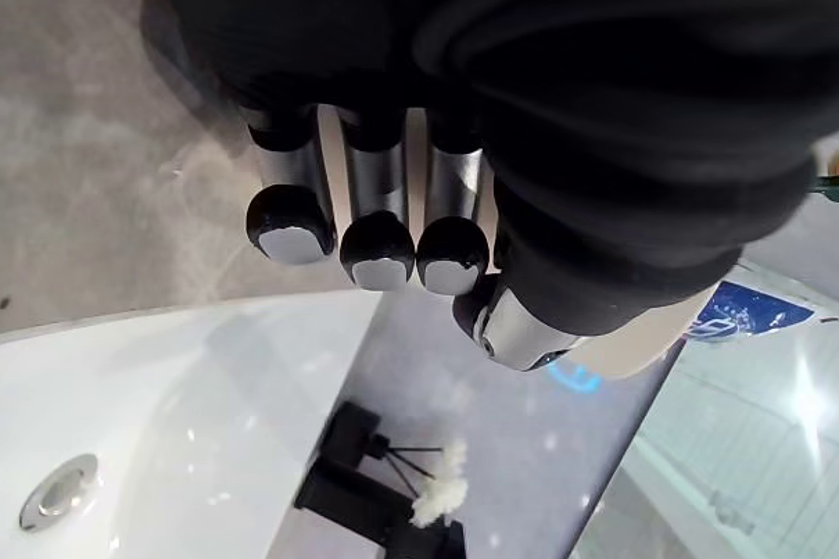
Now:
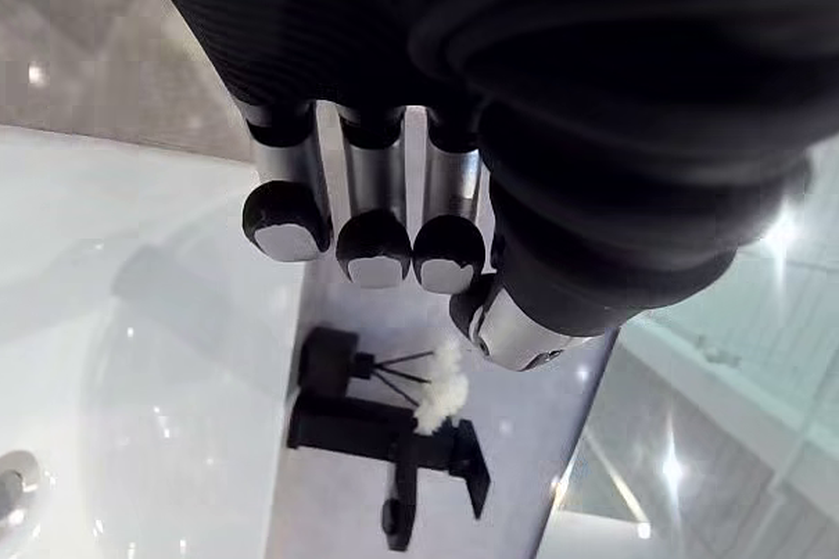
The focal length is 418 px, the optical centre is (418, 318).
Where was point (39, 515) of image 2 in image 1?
[82, 510]
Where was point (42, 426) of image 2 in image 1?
[113, 437]
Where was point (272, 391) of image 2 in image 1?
[293, 450]
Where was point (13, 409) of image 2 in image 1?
[100, 420]
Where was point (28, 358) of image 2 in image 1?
[128, 382]
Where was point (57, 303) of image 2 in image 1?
[164, 345]
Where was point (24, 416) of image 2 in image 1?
[105, 427]
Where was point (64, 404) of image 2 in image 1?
[135, 423]
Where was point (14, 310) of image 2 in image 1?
[137, 346]
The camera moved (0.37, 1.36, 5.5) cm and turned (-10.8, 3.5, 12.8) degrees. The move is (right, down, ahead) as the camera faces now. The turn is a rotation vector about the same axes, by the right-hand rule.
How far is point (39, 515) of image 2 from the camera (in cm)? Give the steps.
In image 1: (82, 510)
Lens distortion: small
Corrected for the turn = (82, 510) rotated by (10.8, -3.5, -12.8) degrees = (110, 496)
Parallax in x = 110 - 39 = 71 px
Pixels from centre = 110 - 418 = -308 px
Depth = (focal length * move right - pixels from centre * move ahead) / parallax = (418 * 0.37 - (-308) * 5.5) / 71 = (154.66 - (-1694)) / 71 = 1848.66 / 71 = 26.0 cm
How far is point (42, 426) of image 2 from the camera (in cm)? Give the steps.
In image 1: (113, 437)
Lens distortion: small
Corrected for the turn = (113, 437) rotated by (10.8, -3.5, -12.8) degrees = (115, 425)
Parallax in x = 115 - 42 = 73 px
Pixels from centre = 115 - 418 = -303 px
Depth = (focal length * move right - pixels from centre * move ahead) / parallax = (418 * 0.37 - (-303) * 5.5) / 73 = (154.66 - (-1666.5)) / 73 = 1821.16 / 73 = 24.9 cm
